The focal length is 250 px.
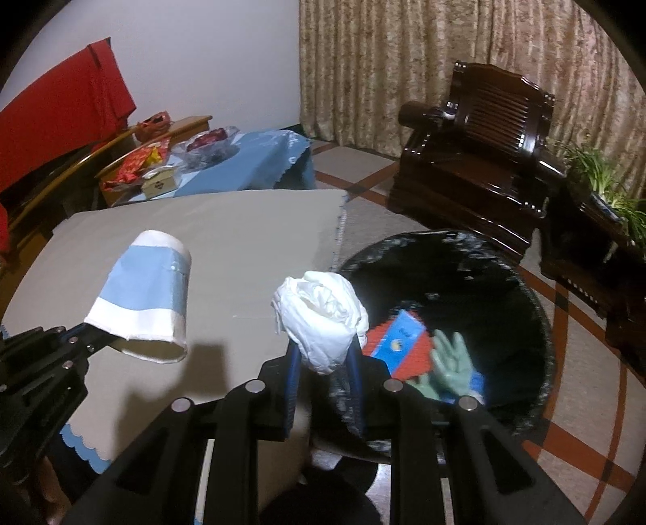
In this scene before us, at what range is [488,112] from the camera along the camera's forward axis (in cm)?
103.8

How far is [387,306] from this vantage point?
399 mm

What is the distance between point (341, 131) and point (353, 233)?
56.88 inches

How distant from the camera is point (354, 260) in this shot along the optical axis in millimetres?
342

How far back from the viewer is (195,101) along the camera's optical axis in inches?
54.08

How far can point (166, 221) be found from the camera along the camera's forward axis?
0.501 metres

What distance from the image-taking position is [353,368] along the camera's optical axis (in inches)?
3.50

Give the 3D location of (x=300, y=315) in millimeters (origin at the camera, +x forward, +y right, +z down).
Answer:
(111, -10, 18)

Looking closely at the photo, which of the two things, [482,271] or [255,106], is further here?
[255,106]

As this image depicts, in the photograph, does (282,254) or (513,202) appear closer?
(282,254)

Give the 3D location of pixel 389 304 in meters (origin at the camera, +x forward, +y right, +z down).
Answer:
(0.404, 0.111, 0.050)

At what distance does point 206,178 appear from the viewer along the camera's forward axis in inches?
25.50

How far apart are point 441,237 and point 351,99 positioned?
2.092 meters

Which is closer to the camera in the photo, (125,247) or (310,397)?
(310,397)

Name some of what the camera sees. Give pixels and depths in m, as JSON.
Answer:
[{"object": "cup", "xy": [145, 299], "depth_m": 0.114}, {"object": "crumpled white tissue", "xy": [319, 319], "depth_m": 0.111}, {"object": "bin", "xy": [525, 291], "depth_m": 0.279}, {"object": "green glove", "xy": [452, 360], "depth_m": 0.325}]

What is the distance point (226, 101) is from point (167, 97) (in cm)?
53.6

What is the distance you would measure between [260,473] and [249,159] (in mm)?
807

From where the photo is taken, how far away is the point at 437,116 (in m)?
0.990
